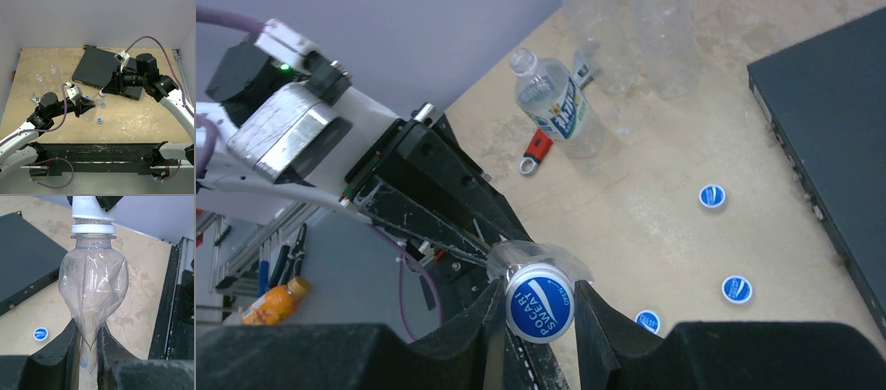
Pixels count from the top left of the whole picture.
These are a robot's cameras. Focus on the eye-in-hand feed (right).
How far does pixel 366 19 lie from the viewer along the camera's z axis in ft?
1.93

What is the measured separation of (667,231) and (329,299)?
0.67 meters

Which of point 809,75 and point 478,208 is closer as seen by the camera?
point 478,208

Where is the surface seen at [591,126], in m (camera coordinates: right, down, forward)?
(0.063, -0.104, 0.497)

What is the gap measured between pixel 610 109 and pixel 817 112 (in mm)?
263

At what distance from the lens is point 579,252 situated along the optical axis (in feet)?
1.60

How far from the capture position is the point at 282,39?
0.516ft

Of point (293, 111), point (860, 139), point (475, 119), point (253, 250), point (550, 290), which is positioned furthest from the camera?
point (253, 250)

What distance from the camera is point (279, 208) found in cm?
101.3

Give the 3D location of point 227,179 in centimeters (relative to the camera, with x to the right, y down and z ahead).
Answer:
(-38.8, -2.3, 42.4)

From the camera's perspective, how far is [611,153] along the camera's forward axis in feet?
1.70

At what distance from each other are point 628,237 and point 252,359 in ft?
1.49

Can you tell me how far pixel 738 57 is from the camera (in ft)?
1.56

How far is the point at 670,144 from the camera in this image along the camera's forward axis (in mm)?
480

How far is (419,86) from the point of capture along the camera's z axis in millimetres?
714

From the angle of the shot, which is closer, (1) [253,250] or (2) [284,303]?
(2) [284,303]

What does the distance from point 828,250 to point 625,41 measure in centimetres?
35.1
